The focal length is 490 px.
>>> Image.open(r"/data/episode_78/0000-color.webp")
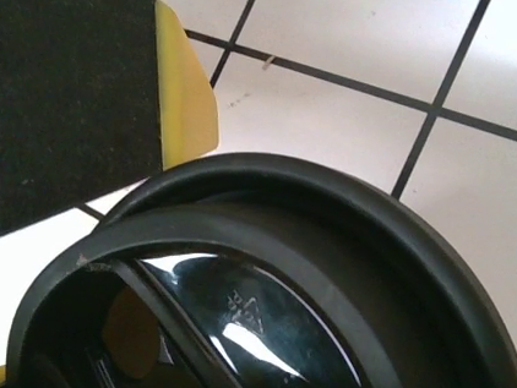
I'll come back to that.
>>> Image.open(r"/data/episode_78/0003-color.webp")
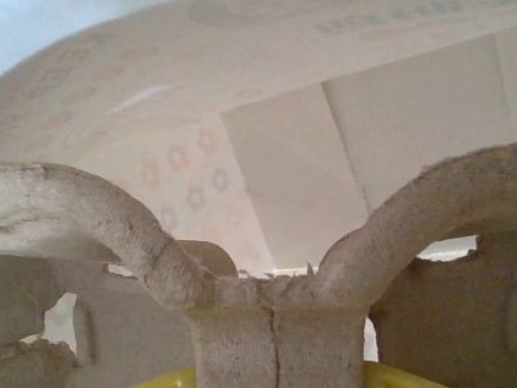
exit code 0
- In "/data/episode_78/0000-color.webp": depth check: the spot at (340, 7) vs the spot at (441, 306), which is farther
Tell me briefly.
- The spot at (340, 7).
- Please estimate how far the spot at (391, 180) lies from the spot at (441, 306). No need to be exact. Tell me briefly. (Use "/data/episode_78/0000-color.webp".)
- Looks like 120 millimeters.
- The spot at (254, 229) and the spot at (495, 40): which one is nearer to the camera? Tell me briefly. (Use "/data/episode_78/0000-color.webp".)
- the spot at (254, 229)
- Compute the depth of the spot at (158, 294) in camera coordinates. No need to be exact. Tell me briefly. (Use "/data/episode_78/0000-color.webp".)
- It's roughly 79 millimeters from the lens.
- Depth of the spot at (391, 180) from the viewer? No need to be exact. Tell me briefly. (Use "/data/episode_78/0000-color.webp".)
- The spot at (391, 180) sits about 187 millimeters away.
